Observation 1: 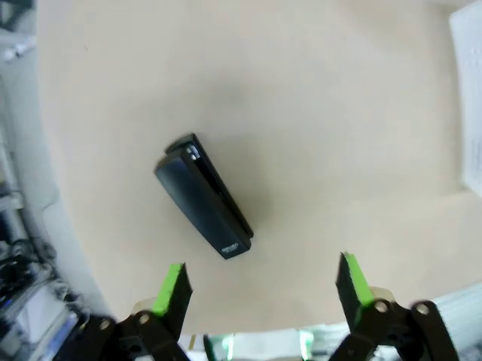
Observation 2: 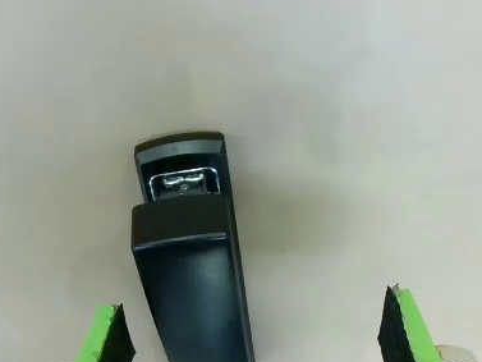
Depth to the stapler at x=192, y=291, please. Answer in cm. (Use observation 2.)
13.4 cm

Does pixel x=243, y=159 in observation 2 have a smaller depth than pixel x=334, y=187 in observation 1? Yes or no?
yes

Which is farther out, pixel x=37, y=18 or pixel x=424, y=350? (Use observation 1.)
pixel x=37, y=18

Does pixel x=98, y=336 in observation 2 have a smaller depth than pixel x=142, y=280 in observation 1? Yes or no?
yes

